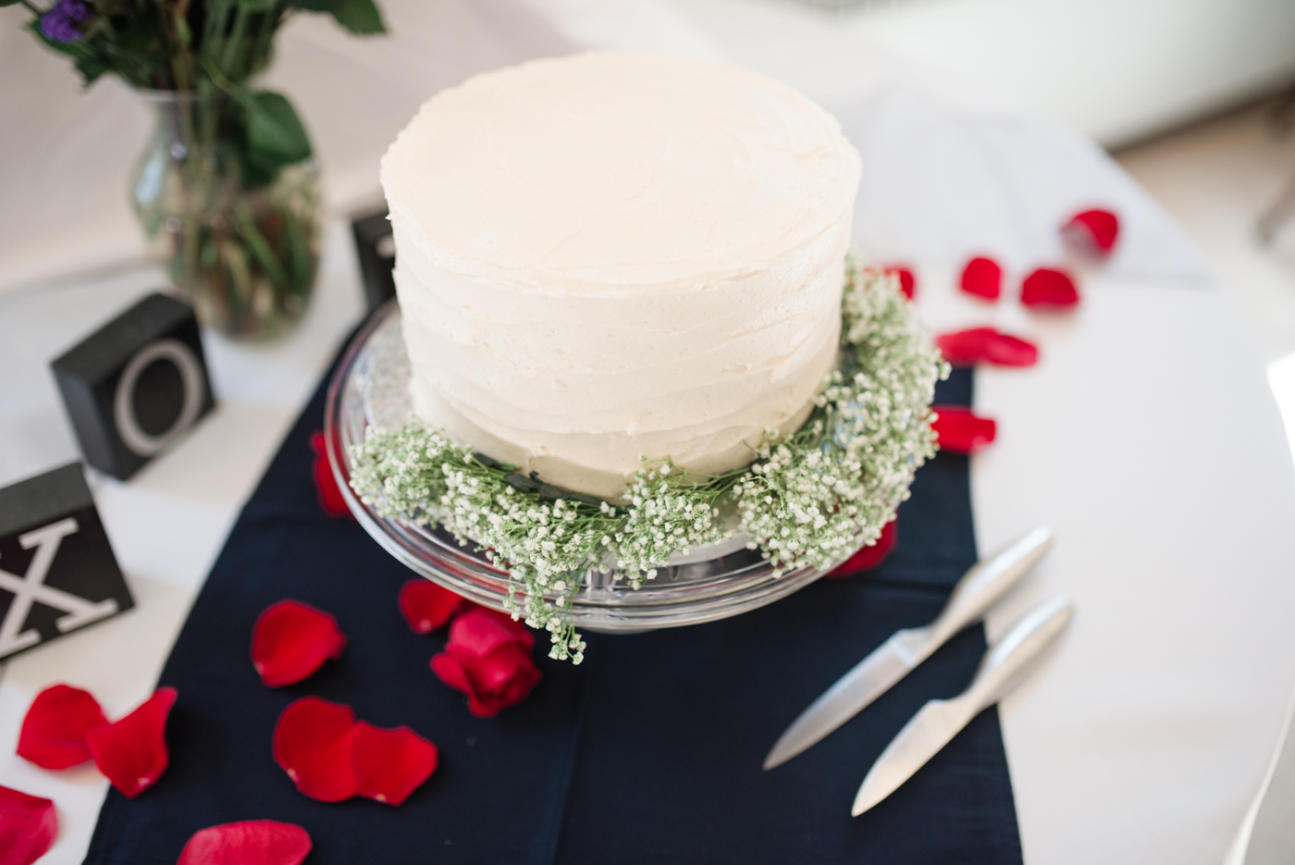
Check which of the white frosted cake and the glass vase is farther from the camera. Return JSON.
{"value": "glass vase"}

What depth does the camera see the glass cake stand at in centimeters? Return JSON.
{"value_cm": 57.9}

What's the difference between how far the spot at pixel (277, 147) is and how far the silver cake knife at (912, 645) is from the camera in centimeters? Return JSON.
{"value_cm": 10.3}

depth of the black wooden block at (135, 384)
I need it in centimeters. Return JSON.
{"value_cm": 72.1}

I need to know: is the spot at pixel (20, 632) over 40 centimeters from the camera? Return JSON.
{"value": true}

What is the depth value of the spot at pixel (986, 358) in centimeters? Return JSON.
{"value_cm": 80.2}

